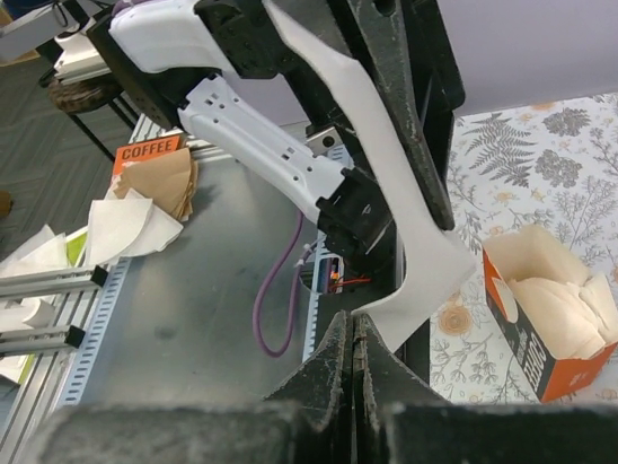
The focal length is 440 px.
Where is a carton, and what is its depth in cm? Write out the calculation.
Position in the image: (527, 253)
Endpoints: (517, 233), (592, 382)
Size in the image = sqrt((592 - 517)**2 + (382 - 233)**2) = 167 px
True size ~ 16.1 cm
Depth = focal length * true size / size in the image = 440 * 16.1 / 167 = 42.4 cm
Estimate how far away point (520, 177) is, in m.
0.612
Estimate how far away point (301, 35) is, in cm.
15.7
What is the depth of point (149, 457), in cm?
3.2
